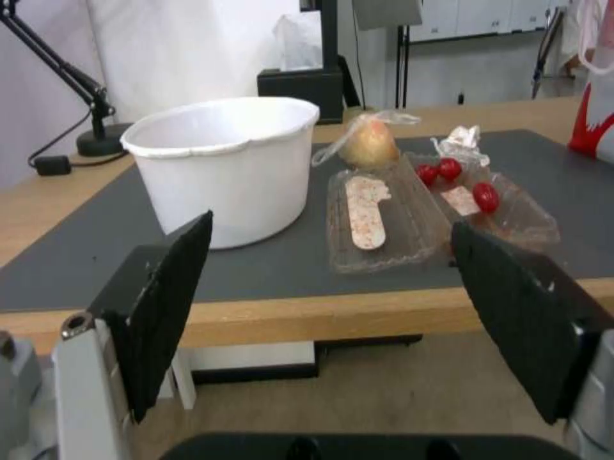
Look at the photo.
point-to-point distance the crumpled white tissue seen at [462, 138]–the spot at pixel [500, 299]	445 mm
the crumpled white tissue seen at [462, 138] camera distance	482 mm
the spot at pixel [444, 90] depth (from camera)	3179 mm
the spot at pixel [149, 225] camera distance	396 mm
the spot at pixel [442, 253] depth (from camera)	305 mm
